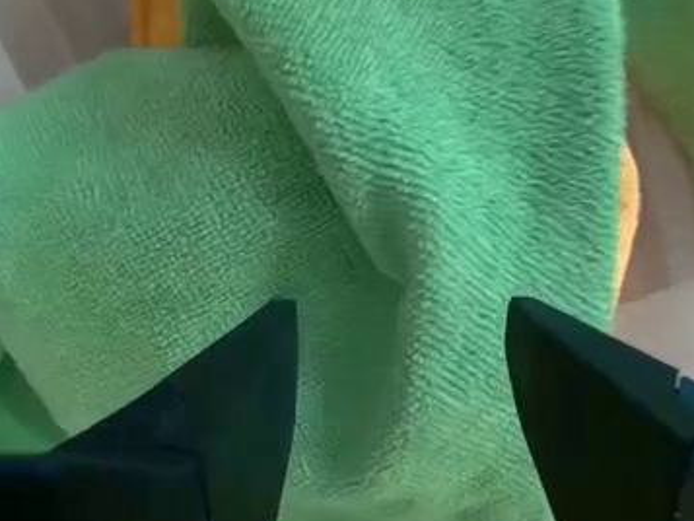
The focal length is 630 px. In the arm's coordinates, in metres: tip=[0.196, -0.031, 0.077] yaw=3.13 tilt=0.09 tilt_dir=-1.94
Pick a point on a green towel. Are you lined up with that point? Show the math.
Green towel: at (389, 284)
Going straight down, the gripper lands at: (401, 281)
Offset right in the picture ≈ -0.002 m
Offset up in the picture ≈ -0.004 m
Picture right, in the arm's axes = (cos(yaw), sin(yaw)) = (cos(3.13), sin(3.13)) = (-1.000, 0.012)
Picture up, in the arm's axes = (-sin(yaw), cos(yaw)) = (-0.012, -1.000)
Move = offset right · picture right + offset up · picture up = -0.002 · (-1.000, 0.012) + (-0.004) · (-0.012, -1.000) = (0.002, 0.004) m
Target = tip + move = (0.196, -0.031) + (0.002, 0.004) = (0.198, -0.027) m
Distance to move = √(0.002² + 0.004²) = 0.004 m
Lined up (within 0.02 m)? 0.004 < 0.02, so yes
